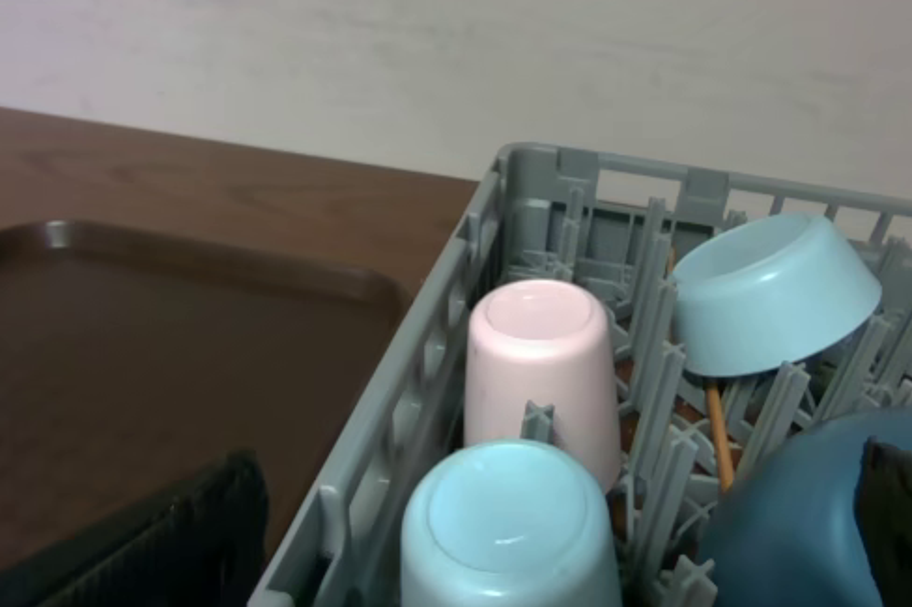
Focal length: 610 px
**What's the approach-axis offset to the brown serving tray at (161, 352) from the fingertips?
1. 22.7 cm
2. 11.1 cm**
1.

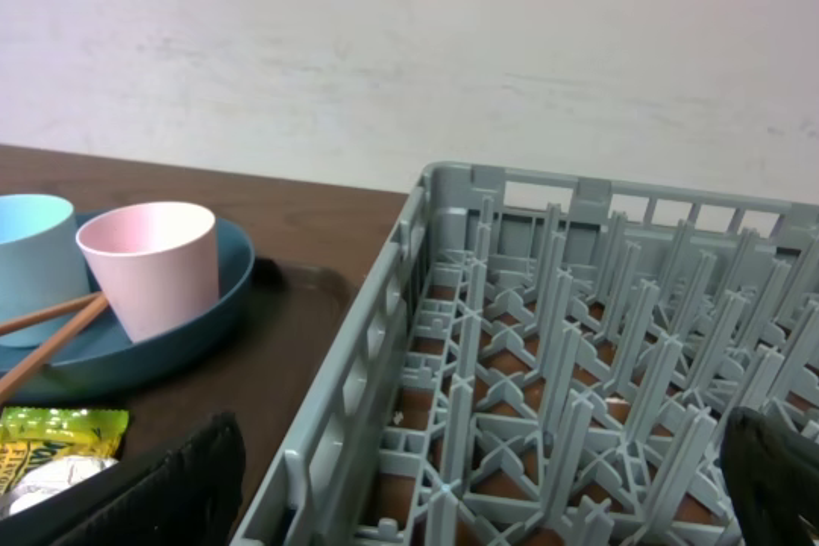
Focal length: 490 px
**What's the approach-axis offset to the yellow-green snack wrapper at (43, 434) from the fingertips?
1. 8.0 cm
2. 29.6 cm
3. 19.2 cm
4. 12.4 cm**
4.

